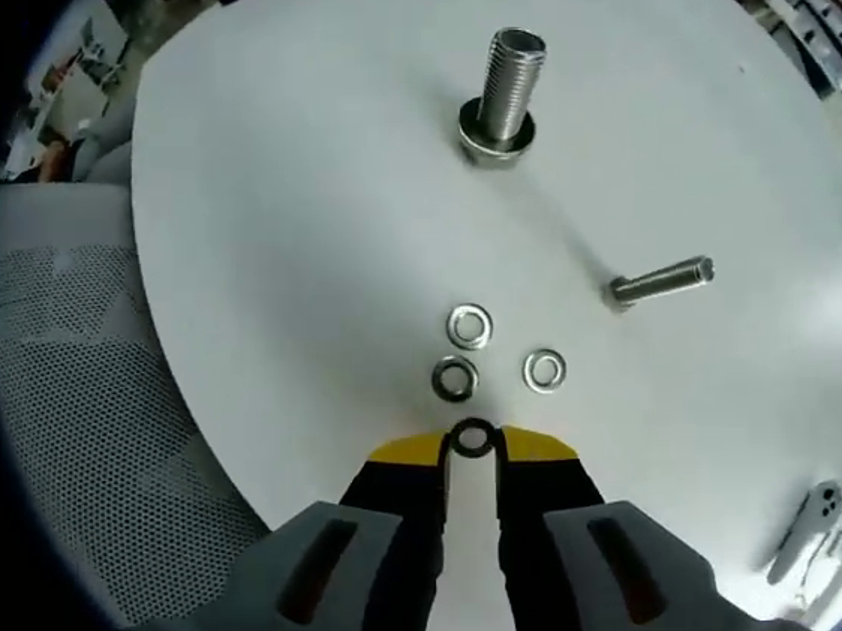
How wide is the loose washer at (468, 327) where the fingers would close on it? about 1.9 centimetres
hey which is further back, the loose washer at (468, 327) or the upright threaded stud at (504, 89) the loose washer
Distance from the loose washer at (468, 327) to the upright threaded stud at (504, 89)? about 9.6 centimetres
